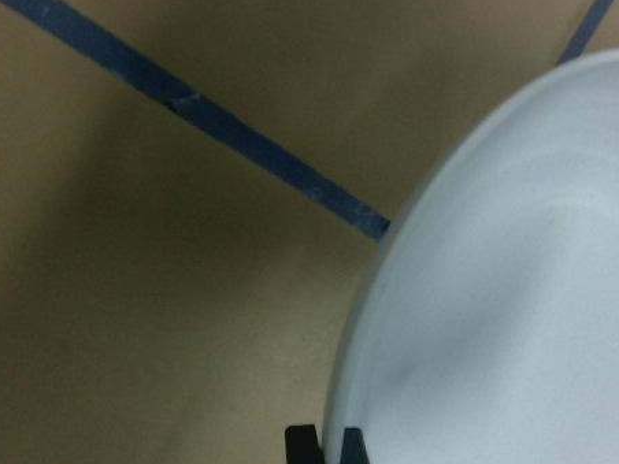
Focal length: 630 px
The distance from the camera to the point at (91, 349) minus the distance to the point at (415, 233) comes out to thirty-one millimetres.
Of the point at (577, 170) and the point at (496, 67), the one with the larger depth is the point at (496, 67).
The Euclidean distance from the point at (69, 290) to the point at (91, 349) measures twenty-three millimetres.
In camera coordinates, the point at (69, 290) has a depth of two hundred one millimetres.
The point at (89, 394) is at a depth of two hundred fourteen millimetres.
